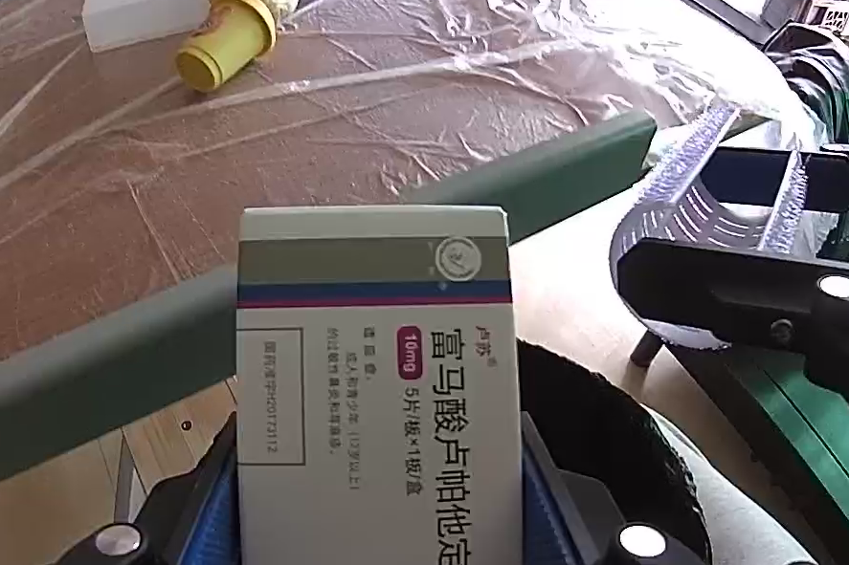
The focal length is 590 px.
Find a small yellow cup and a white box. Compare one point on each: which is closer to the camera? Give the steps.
Small yellow cup: at (235, 34), depth ≈ 23.7 cm
White box: at (379, 393), depth ≈ 9.9 cm
Depths: 9.9 < 23.7
Closer: white box
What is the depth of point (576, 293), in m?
1.19
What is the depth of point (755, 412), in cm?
83.8
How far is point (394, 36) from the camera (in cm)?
28.5
